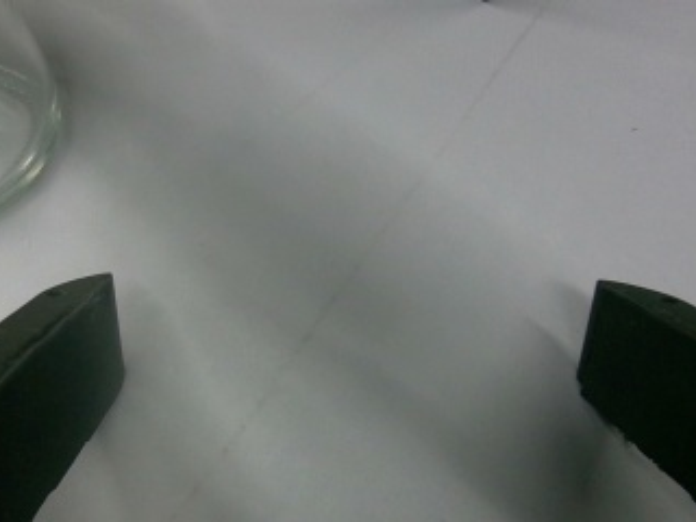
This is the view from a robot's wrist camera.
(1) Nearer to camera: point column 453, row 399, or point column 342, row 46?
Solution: Point column 453, row 399.
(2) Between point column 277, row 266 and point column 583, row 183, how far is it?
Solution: 8.0 cm.
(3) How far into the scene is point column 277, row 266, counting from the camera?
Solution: 10.6 cm.
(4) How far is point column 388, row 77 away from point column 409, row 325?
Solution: 7.2 cm.
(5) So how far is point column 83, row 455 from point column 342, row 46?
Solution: 12.2 cm.
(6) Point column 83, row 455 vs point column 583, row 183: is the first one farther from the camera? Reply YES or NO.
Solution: NO.
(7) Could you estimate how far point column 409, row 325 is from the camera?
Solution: 10.3 cm.
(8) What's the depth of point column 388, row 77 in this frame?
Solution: 13.4 cm.
